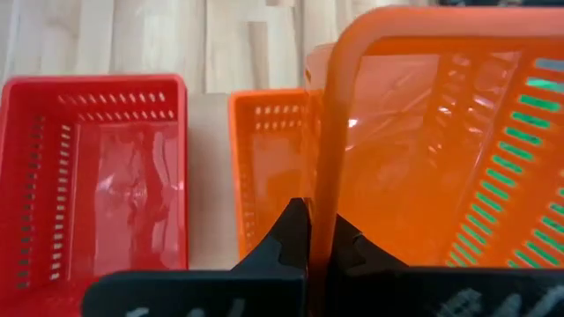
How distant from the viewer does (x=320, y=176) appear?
0.061 metres

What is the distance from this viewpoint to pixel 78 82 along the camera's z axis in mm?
190

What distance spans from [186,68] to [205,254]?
0.587ft

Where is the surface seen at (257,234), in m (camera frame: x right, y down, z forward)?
(-0.018, 0.063, 0.242)

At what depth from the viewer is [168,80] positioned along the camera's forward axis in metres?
0.197

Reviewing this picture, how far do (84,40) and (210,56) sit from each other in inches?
4.94

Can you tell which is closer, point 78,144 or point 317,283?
point 317,283

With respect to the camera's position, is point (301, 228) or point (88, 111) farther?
point (88, 111)

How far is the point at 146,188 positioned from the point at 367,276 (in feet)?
0.756

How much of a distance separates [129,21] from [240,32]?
11.5 centimetres

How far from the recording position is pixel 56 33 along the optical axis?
28.1 centimetres

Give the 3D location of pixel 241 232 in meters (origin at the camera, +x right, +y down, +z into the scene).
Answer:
(-0.025, 0.047, 0.185)

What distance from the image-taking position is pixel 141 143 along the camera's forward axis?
0.813ft

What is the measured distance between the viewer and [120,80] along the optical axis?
19.4 centimetres

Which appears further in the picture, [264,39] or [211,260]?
[264,39]

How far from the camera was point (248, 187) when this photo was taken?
238 mm

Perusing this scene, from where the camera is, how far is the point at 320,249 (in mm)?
67
